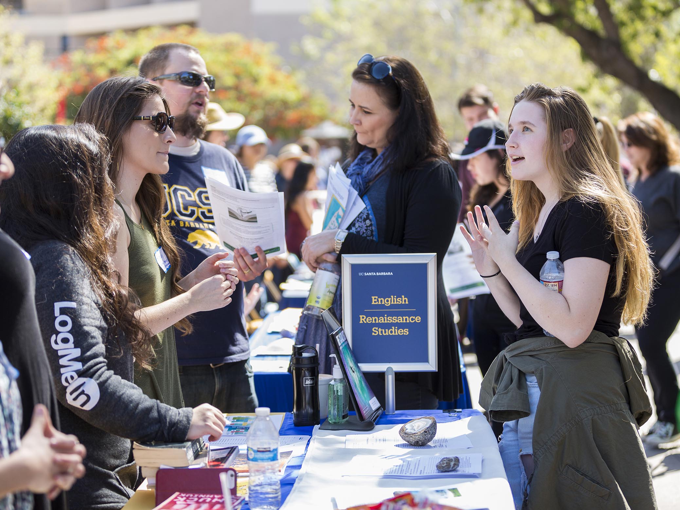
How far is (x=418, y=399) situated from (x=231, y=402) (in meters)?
0.84

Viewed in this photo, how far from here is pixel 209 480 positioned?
1814 mm

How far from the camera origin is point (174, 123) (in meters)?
3.04

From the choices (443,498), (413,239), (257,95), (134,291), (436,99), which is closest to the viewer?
(443,498)

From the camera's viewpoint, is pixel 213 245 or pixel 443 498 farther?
pixel 213 245

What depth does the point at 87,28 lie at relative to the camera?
38.9 m

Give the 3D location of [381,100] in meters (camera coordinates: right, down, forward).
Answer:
(0.18, -0.67, 2.88)

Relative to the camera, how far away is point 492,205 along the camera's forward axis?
4190mm

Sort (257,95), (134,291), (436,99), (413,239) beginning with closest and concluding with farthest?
(134,291) → (413,239) → (257,95) → (436,99)

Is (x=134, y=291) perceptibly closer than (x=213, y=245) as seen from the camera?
Yes

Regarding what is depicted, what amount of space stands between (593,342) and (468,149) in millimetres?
2242

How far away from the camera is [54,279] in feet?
5.70

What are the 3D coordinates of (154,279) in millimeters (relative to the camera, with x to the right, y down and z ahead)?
(-649, 86, 2333)

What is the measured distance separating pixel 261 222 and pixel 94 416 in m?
1.22

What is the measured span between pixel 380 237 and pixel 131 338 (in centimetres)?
120

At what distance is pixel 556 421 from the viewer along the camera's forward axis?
212 centimetres

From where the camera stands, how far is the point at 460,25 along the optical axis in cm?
2956

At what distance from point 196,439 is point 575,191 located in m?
1.42

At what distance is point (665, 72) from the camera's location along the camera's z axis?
1116cm

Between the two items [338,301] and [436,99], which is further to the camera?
[436,99]

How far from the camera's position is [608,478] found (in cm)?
207

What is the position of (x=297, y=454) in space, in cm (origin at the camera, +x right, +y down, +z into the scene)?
(-14, 65, 219)

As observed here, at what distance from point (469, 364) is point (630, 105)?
1971cm
